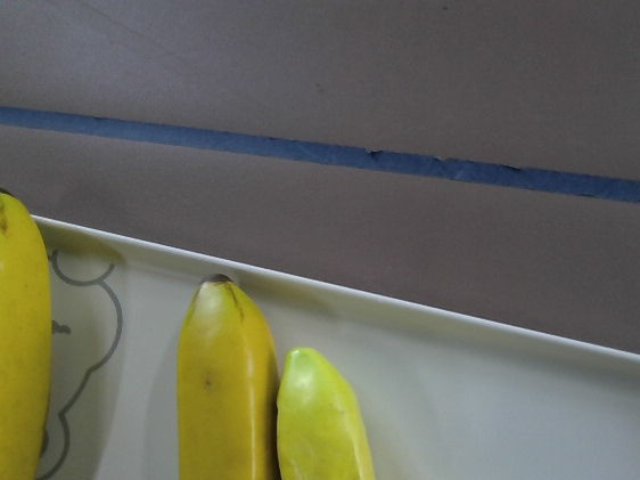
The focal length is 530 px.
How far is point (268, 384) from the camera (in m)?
0.190
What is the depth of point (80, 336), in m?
0.231
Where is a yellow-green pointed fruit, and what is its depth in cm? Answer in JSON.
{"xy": [325, 458], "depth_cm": 17.5}
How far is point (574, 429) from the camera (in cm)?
19.9
